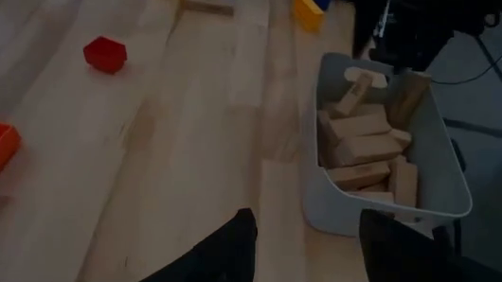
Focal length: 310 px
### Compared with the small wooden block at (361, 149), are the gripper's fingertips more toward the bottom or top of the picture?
bottom

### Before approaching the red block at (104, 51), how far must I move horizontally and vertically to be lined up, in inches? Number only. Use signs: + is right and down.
[-8.4, -2.6]

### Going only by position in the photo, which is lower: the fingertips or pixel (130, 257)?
pixel (130, 257)

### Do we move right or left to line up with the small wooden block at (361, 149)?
right

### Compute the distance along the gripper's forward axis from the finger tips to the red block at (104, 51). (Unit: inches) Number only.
10.8

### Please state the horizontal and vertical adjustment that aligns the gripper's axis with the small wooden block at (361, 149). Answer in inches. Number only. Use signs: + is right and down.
[2.7, 1.1]

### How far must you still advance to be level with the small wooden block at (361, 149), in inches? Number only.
7.8

